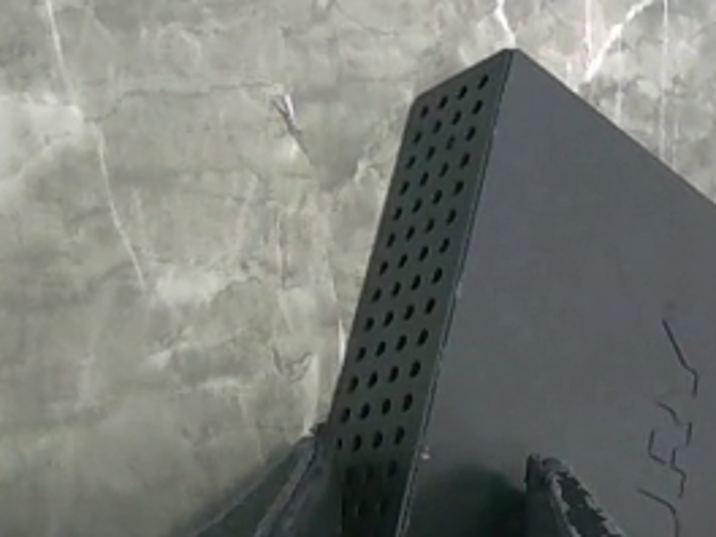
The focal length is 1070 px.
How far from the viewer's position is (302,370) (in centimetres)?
16.2

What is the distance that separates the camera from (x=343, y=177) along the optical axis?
175 mm

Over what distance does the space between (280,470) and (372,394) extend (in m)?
0.03

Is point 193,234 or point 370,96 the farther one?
point 370,96

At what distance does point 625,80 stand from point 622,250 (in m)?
0.06

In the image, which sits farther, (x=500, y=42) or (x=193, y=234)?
(x=500, y=42)

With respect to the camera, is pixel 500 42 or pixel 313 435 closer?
pixel 313 435

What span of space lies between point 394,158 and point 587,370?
49 mm

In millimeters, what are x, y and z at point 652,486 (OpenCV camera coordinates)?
(47, 35, 166)

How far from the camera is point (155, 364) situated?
149 millimetres

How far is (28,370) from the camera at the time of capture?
139 mm

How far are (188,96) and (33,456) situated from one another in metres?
0.06

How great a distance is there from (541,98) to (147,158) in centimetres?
6.3

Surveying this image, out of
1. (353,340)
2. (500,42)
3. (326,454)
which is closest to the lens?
(326,454)

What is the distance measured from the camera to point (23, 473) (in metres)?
0.14

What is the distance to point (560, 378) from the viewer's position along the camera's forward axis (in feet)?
0.52

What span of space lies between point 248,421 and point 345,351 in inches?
0.82

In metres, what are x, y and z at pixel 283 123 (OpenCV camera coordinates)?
(-0.011, -0.022, 0.171)

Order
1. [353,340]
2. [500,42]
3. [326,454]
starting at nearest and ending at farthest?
[326,454], [353,340], [500,42]

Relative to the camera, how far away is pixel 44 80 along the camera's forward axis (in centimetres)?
14.9

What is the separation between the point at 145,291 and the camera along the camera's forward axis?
15.0 cm

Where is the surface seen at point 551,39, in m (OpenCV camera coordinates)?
(0.039, -0.046, 0.214)

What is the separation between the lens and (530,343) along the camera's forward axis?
0.16m
